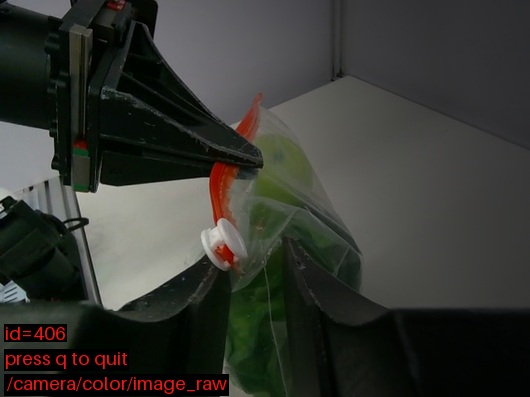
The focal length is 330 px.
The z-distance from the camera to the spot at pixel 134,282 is forty-six centimetres.
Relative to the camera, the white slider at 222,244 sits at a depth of twelve centimetres.
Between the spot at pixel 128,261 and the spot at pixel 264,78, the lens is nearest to the spot at pixel 128,261.
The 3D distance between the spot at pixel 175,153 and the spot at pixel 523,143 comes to sixty-six centimetres.
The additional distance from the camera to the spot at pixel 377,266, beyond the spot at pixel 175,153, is twenty-six centimetres.
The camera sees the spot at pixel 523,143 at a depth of fifty-eight centimetres.
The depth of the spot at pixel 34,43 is fifteen centimetres.
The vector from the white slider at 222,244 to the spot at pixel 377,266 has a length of thirty-five centimetres.
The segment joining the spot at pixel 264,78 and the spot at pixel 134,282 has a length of fifty-eight centimetres.
